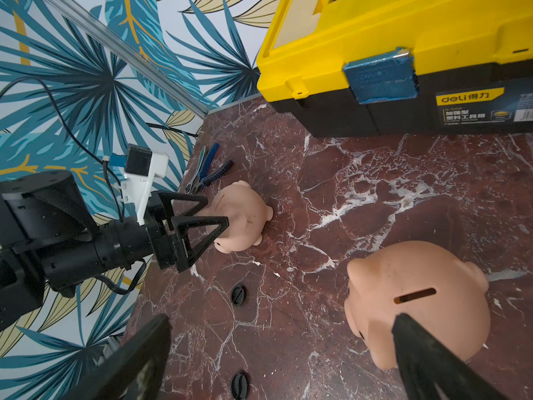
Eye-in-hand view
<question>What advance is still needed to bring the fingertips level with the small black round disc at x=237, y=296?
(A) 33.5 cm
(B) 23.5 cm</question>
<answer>(B) 23.5 cm</answer>
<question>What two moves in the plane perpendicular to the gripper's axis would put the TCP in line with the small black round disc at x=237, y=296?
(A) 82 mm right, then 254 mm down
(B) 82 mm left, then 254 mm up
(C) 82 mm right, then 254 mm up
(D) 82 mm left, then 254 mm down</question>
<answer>(D) 82 mm left, then 254 mm down</answer>
